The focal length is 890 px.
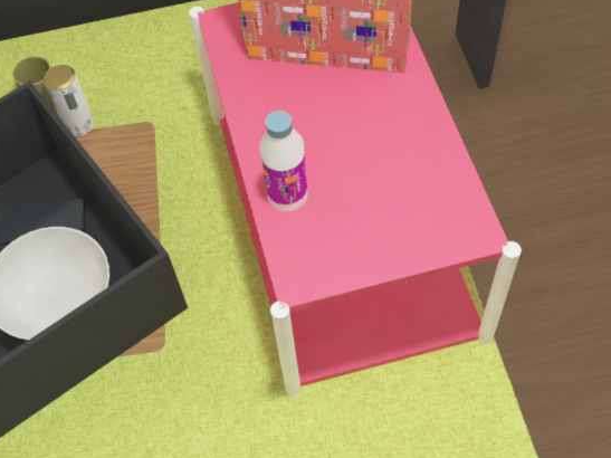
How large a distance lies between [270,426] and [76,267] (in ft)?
1.310

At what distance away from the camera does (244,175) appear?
3.807ft

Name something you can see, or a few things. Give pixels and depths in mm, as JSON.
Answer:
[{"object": "bowl", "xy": [44, 279], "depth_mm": 1384}]

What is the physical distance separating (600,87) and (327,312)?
62.62 inches

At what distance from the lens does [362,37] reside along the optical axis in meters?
1.187

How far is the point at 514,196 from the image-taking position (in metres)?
2.418

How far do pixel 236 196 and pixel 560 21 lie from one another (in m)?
1.647

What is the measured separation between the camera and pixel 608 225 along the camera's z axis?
7.738 ft

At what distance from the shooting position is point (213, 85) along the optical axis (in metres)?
1.444

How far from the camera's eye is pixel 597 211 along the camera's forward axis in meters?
2.381

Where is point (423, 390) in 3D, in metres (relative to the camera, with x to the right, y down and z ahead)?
(0.167, 0.228, 1.274)

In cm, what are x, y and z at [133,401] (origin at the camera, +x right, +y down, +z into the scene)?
(-24.8, 24.9, 128.4)

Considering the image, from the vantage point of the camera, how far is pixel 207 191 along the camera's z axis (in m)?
1.464

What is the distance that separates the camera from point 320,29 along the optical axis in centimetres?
118.7
